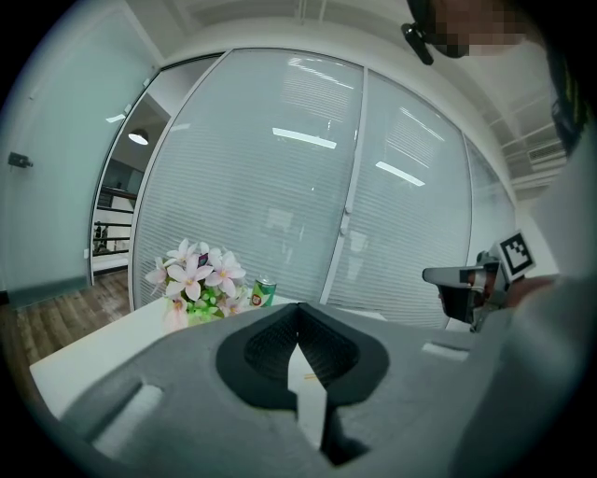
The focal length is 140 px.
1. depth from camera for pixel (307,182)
59.6 cm
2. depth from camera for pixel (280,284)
59.5 cm
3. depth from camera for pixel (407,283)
62.9 cm
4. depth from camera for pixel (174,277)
15.6 cm
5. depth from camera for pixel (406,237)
62.4 cm
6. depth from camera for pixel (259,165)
58.1 cm
